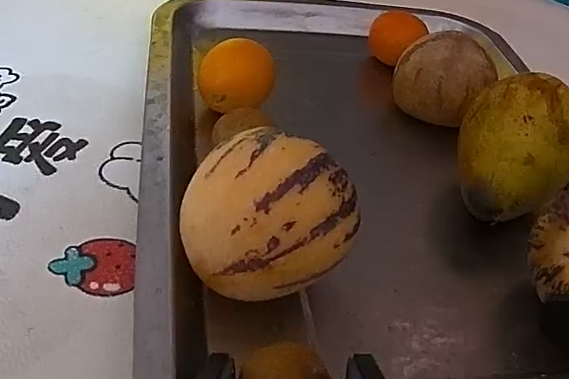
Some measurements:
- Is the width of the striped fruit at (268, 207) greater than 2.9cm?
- Yes.
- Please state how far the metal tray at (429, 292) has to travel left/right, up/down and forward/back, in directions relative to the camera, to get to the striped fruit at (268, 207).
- 5.4cm left / 2.9cm up / 4.6cm back.
